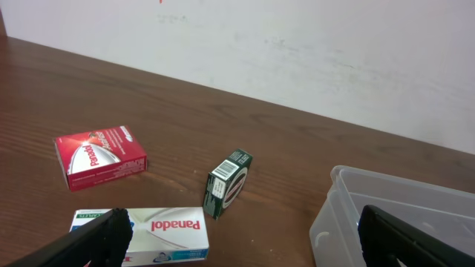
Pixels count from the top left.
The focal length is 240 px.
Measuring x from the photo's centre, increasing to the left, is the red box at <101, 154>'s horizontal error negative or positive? Positive.
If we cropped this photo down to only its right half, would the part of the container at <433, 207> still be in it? Yes.
